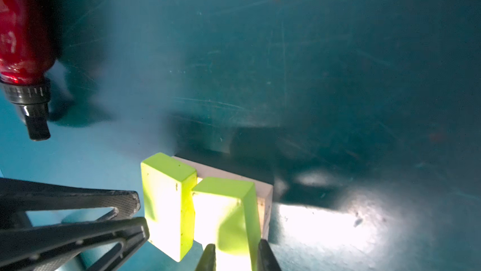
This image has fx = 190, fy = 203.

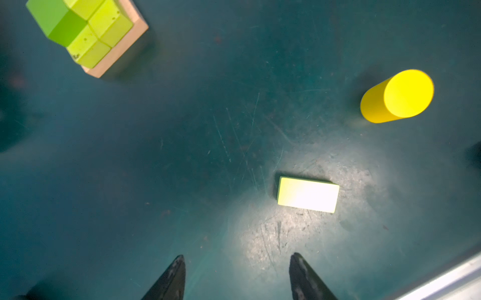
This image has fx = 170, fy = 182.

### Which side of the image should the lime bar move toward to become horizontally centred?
left

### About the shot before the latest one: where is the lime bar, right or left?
left

